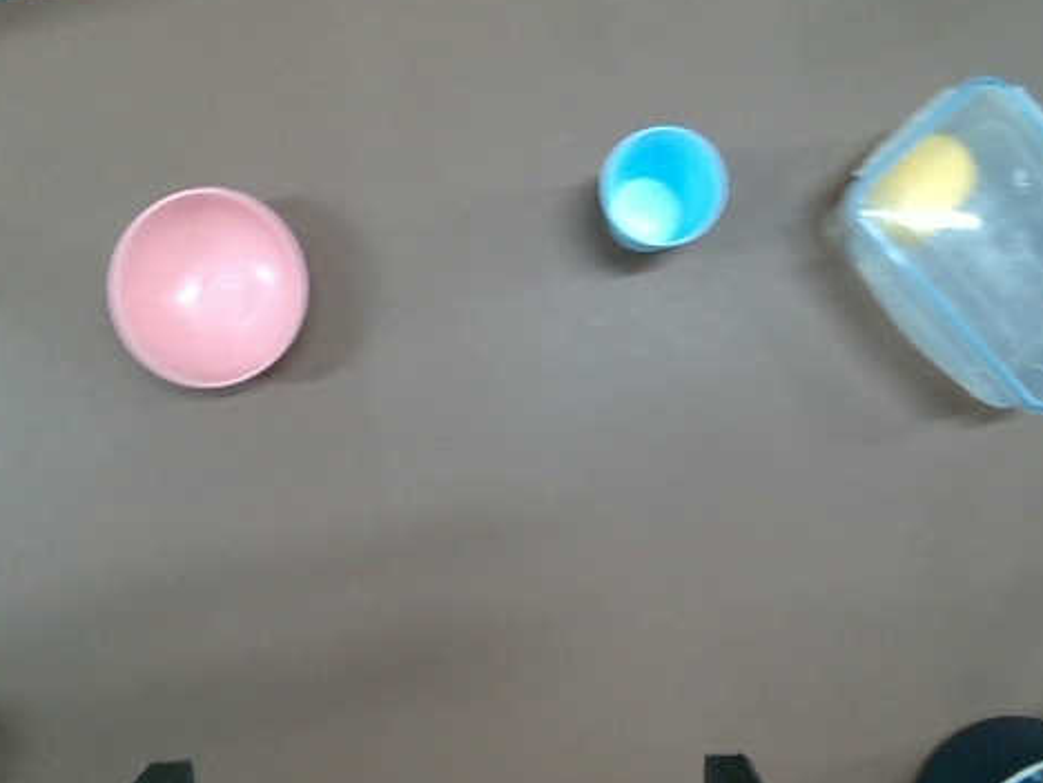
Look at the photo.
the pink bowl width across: 134 mm
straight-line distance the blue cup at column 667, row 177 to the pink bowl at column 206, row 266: 339 mm
